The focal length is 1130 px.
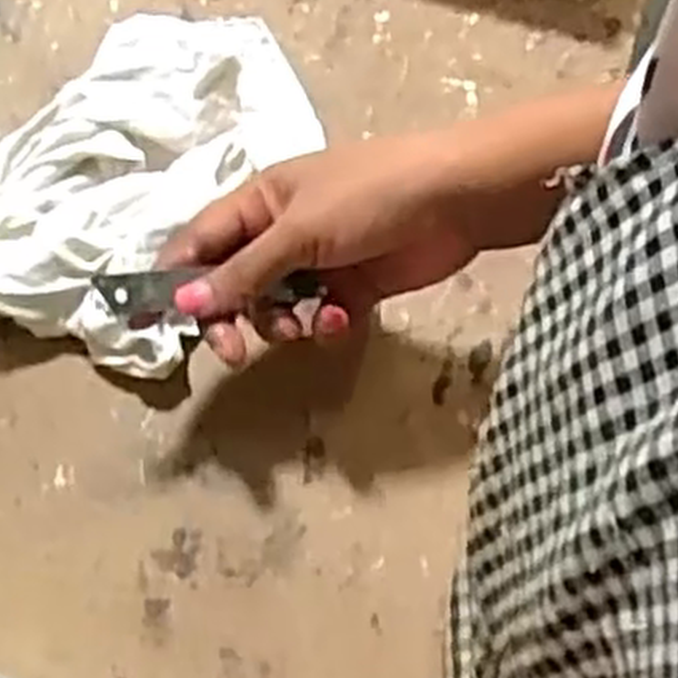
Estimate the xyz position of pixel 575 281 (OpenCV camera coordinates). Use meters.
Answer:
(0.069, -0.017, 0.335)

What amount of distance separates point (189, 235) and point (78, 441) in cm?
12.2

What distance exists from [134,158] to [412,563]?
0.23 meters

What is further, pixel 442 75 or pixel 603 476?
pixel 442 75

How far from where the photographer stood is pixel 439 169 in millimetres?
432

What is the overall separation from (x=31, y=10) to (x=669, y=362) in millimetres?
449

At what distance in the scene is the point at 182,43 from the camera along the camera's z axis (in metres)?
0.54

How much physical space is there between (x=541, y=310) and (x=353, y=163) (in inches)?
4.91

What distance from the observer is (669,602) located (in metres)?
0.28

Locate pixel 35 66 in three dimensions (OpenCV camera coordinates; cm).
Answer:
(-16.4, -14.7, 59.6)

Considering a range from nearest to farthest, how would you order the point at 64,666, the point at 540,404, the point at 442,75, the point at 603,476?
the point at 603,476 < the point at 540,404 < the point at 64,666 < the point at 442,75

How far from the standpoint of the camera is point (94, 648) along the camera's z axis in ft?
1.62

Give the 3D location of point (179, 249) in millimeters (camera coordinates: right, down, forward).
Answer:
(-67, -37, 466)

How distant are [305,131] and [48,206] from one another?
0.13 meters

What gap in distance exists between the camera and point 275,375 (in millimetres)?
546

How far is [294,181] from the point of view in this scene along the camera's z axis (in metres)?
0.46

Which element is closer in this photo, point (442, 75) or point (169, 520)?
point (169, 520)

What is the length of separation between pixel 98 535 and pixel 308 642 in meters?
0.11

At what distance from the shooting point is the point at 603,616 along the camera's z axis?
31.1 centimetres

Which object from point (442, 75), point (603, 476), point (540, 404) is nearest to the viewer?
point (603, 476)

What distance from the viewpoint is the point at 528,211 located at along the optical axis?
17.60 inches

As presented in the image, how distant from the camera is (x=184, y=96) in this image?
21.31 inches

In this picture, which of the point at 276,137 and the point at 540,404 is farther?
the point at 276,137
